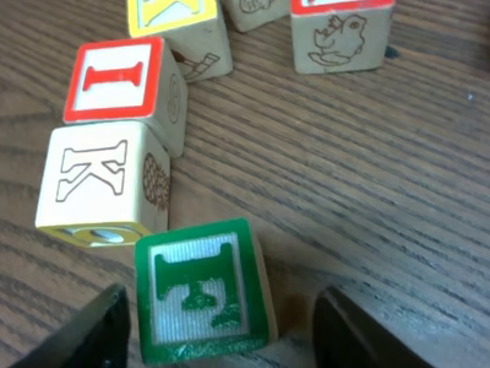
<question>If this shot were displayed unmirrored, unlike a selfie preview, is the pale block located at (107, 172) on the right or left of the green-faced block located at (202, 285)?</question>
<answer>Left.</answer>
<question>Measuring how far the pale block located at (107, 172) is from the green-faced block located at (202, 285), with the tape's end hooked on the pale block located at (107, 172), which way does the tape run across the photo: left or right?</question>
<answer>Right.</answer>
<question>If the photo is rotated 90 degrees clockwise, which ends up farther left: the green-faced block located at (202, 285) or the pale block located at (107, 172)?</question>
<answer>The green-faced block.</answer>
